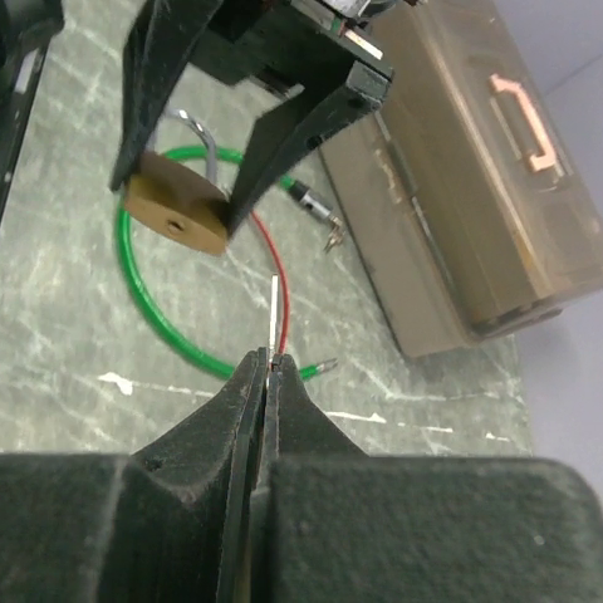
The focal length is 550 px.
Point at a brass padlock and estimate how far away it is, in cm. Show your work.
Location: (175, 201)
Edge pixels: (129, 178), (222, 225)
Size in pixels = √((222 − 129)² + (225 − 178)²) = 104 px
Real size ≈ 5.1 cm
Depth = focal length × real size / size in pixels = 550 × 5.1 / 104 = 27.0 cm
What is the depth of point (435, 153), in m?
0.60
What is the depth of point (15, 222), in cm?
48.3
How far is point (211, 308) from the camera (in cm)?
56.1
